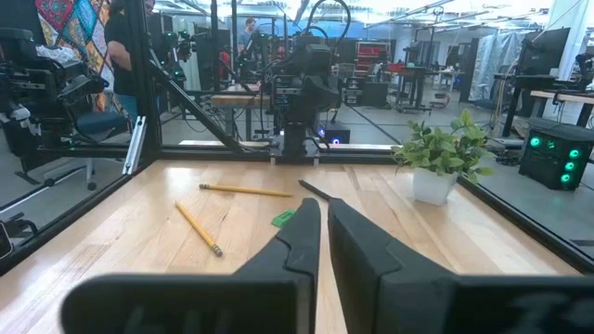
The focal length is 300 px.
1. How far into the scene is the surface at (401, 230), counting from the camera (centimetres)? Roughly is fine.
about 47 centimetres
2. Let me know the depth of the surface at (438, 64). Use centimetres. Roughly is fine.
about 491 centimetres
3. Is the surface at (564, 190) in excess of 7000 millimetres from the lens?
no
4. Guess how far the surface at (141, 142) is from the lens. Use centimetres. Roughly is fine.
about 70 centimetres
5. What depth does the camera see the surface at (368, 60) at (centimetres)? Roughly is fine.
about 492 centimetres
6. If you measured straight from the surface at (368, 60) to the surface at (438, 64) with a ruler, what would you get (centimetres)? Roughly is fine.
about 116 centimetres
